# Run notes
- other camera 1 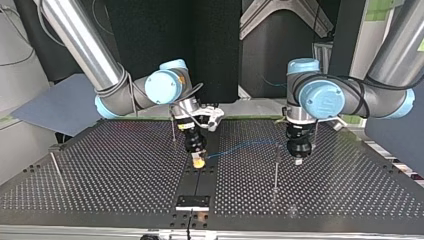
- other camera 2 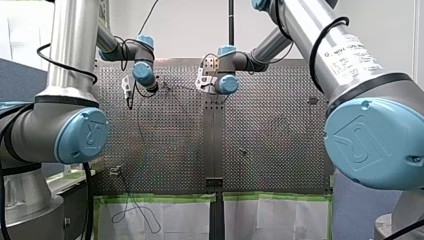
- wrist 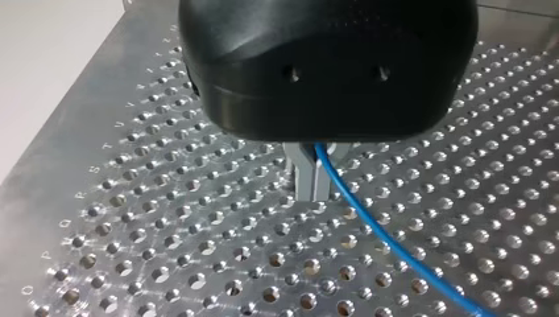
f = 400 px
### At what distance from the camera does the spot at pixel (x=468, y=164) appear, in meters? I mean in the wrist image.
~0.284 m

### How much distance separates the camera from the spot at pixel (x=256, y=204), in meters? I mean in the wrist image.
~0.249 m

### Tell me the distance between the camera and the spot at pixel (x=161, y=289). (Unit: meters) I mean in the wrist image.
~0.213 m

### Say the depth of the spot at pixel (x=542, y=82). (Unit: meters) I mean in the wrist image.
~0.344 m

